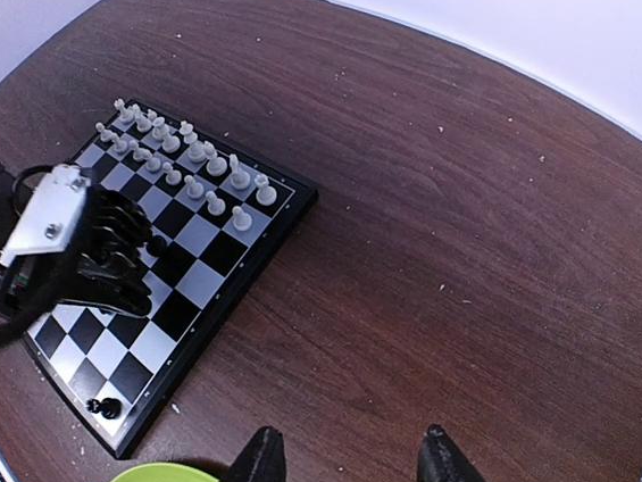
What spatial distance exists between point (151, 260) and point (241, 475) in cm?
27.6

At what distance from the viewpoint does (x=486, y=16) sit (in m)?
0.41

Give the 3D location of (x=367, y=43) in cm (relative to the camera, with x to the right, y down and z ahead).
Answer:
(5.7, -25.3, 45.0)

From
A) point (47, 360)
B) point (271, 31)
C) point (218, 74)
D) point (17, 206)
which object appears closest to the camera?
point (17, 206)

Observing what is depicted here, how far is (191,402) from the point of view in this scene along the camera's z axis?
0.889ft

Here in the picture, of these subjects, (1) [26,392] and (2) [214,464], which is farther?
(1) [26,392]

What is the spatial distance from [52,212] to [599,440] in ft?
1.30

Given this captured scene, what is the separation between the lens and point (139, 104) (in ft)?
1.35

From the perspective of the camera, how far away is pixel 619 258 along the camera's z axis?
291 millimetres

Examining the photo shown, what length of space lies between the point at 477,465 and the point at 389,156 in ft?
0.92

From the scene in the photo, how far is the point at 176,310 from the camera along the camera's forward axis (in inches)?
11.40

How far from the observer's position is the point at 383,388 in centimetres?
26.7

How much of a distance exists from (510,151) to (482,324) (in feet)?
0.61

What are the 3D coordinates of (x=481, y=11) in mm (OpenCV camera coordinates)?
(204, -297, 409)

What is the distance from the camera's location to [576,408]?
0.24m

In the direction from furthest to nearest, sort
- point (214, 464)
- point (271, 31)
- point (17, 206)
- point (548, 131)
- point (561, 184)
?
point (271, 31) > point (548, 131) > point (561, 184) > point (214, 464) > point (17, 206)

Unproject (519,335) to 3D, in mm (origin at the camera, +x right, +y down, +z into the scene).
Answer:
(157, 76, 273)

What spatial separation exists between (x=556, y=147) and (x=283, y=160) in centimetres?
29.1

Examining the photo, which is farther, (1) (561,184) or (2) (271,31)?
(2) (271,31)

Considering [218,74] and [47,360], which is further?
[218,74]

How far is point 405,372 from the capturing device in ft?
0.89

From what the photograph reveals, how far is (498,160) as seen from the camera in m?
0.35

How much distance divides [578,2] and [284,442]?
53.2 centimetres
